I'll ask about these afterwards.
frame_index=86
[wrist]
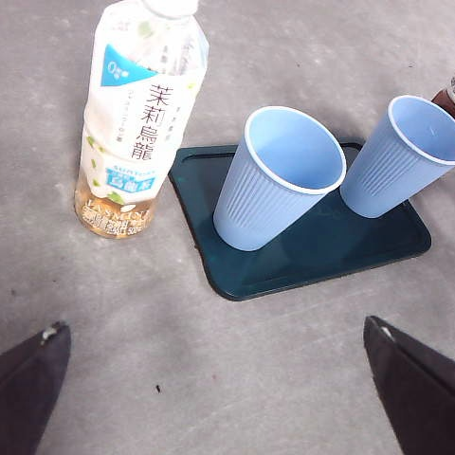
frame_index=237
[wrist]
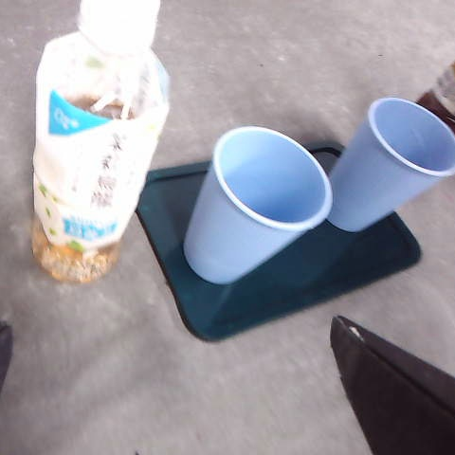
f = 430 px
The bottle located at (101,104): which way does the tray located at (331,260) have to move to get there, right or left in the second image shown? Left.
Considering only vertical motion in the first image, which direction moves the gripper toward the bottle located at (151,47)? Up.
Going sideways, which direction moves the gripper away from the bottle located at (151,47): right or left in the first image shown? Right.
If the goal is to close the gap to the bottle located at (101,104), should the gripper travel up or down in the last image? Up.
